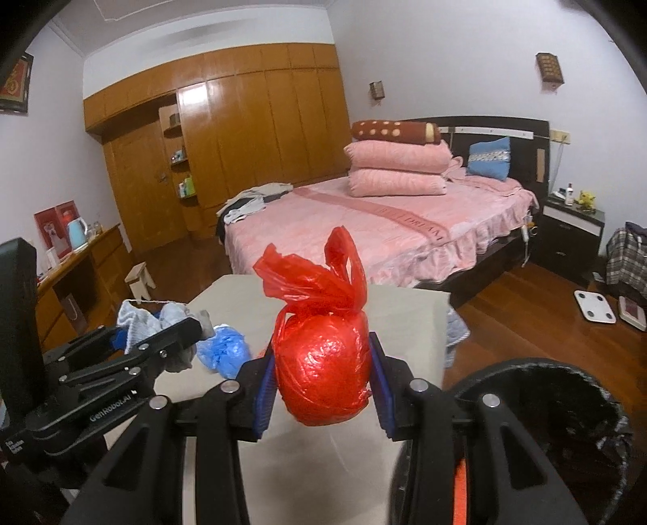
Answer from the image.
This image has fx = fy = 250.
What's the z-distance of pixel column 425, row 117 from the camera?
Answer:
approximately 2.054 metres
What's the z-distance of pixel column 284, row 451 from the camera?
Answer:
approximately 0.240 metres
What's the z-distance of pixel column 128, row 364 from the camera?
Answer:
approximately 0.094 metres
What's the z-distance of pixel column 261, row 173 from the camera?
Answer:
approximately 3.000 metres
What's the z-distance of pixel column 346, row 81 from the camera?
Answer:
approximately 2.829 metres
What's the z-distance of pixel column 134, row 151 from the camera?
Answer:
approximately 2.430 metres
